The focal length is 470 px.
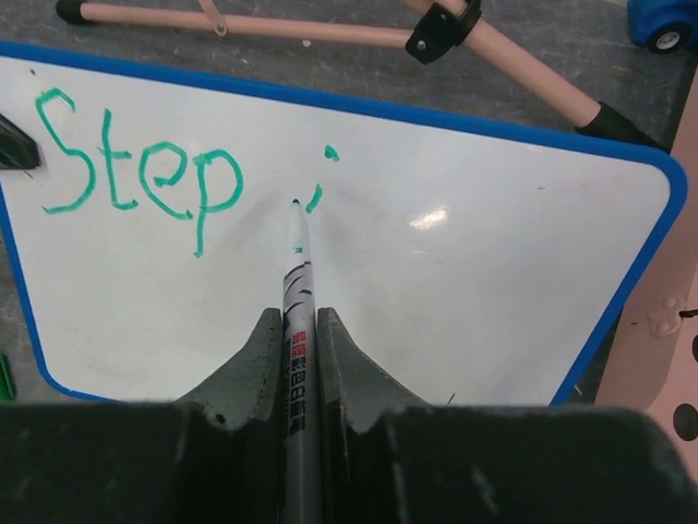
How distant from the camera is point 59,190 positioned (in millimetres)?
211

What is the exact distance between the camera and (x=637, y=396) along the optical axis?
0.232 m

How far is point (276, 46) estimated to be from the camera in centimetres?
39.6

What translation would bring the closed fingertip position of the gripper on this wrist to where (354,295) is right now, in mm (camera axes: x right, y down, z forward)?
(17, -2, 77)

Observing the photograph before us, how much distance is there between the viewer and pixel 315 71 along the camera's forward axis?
0.392 meters

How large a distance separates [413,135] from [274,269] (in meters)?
0.089

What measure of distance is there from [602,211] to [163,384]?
0.243m

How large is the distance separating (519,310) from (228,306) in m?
0.140

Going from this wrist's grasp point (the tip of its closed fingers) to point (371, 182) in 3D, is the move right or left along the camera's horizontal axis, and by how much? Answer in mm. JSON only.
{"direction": "right", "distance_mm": 23}

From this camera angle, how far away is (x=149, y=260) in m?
0.228

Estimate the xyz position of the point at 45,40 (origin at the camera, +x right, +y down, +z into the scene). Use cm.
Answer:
(-26.3, -19.1, 38.3)

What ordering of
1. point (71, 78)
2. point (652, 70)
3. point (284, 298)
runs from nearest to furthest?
point (284, 298), point (71, 78), point (652, 70)

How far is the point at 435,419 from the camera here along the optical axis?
3.3 centimetres

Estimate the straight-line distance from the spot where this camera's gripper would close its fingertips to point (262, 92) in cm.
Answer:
9.3

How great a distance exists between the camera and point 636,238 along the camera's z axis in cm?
19.9

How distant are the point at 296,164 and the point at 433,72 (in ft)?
0.822

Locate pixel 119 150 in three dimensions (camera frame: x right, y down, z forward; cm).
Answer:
(-10.1, -4.9, 19.9)

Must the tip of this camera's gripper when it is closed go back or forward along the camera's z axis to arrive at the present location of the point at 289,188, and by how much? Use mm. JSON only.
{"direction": "forward", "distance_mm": 53}

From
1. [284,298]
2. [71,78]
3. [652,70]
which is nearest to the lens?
[284,298]

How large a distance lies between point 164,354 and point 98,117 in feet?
0.436

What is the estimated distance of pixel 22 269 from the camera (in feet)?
0.776

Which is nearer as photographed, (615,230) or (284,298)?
(284,298)

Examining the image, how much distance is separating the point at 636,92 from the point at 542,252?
0.287 metres

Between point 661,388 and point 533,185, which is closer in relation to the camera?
point 533,185

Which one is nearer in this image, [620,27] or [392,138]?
[392,138]

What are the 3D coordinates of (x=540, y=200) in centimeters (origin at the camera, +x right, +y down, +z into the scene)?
(7.6, -2.5, 19.5)

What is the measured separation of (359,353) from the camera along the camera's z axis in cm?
10.3
